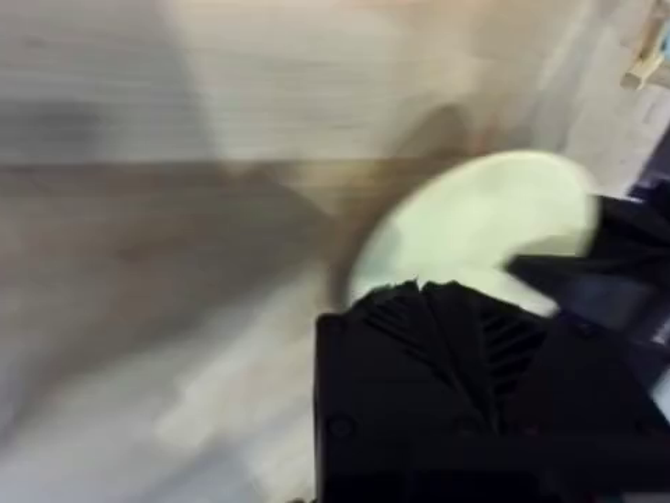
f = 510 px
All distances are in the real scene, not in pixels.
From the spot at (334, 236) to the spot at (499, 393) it is 9.2 cm.
The distance of the spot at (633, 391) from the plate at (473, 229) is about 7.5 cm.
Between the spot at (274, 340) and the spot at (102, 310), the nearer to the camera turns out to be the spot at (102, 310).
Between the spot at (201, 217) and the plate at (473, 229), the one more in the foreground is the spot at (201, 217).
Between the spot at (334, 236) and the spot at (499, 393), the more distant from the lens is the spot at (334, 236).
